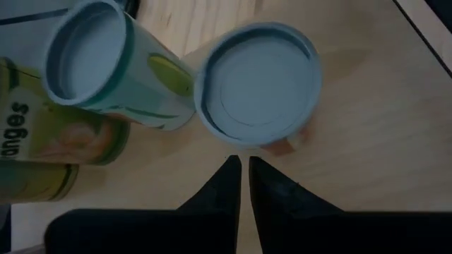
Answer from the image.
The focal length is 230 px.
**Camera-to-green-labelled can at pixel (92, 49) range?**
13.2 centimeters.

**The green-labelled can at pixel (92, 49): left or right of the hand?**
Left.

**From the end effector's own viewpoint, up or down to point at the green-labelled can at pixel (92, 49)?**
Up.

